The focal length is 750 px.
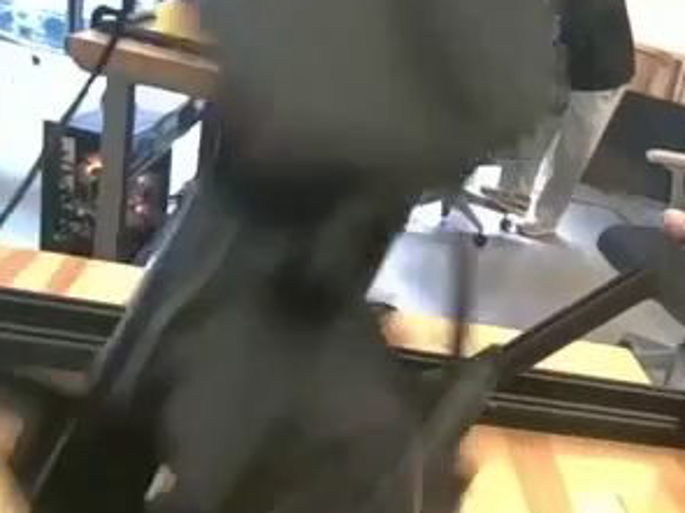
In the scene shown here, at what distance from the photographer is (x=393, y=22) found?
0.133m

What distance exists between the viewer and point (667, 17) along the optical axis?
4353mm

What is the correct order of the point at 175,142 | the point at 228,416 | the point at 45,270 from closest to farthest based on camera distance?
the point at 228,416 → the point at 45,270 → the point at 175,142

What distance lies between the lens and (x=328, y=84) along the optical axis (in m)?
0.131

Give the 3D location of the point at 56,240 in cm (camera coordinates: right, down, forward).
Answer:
(-80.2, -3.8, 239.7)

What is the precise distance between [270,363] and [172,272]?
0.123 ft

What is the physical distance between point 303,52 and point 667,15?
15.932 feet

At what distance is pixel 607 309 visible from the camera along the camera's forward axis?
544 mm

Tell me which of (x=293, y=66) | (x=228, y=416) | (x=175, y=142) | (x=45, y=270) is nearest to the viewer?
(x=293, y=66)

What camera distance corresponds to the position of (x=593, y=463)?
55.5cm

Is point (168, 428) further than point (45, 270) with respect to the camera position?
No

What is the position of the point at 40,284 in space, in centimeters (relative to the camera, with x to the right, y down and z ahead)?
(-24.3, 2.6, 68.5)

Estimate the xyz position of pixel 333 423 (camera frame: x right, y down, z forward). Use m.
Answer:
(-0.002, 0.035, 0.159)

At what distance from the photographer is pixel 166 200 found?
273.3 centimetres

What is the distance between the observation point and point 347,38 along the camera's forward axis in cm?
13.2

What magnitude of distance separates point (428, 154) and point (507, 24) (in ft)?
0.091

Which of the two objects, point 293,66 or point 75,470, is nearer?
point 293,66

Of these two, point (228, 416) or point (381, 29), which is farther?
point (228, 416)

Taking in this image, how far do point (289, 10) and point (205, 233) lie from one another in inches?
2.95

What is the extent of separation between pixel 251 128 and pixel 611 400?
55.6cm

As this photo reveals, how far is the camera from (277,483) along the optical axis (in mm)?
160

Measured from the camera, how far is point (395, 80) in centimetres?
13.2

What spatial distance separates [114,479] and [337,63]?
4.43 inches
